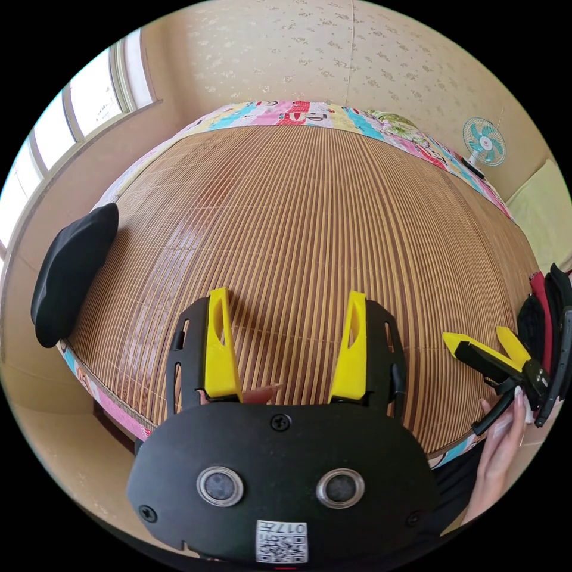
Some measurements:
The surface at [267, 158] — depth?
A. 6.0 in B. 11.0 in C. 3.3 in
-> B.
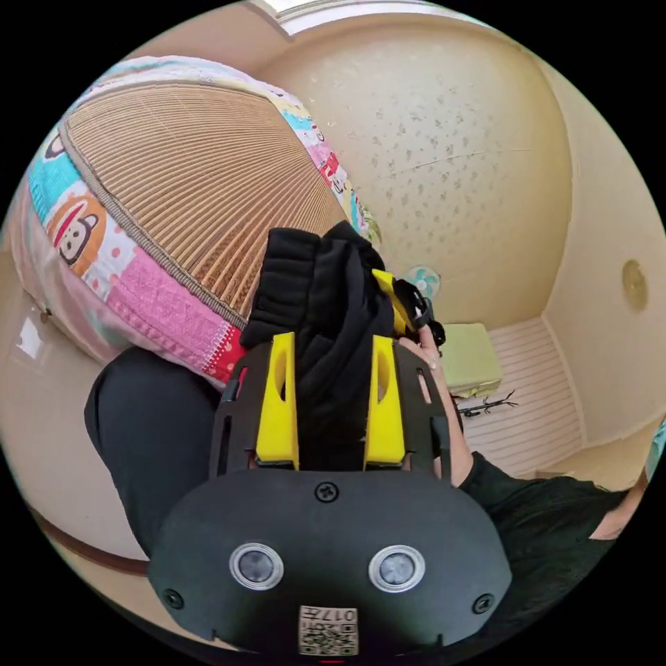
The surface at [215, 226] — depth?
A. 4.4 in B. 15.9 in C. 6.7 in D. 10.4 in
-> C.
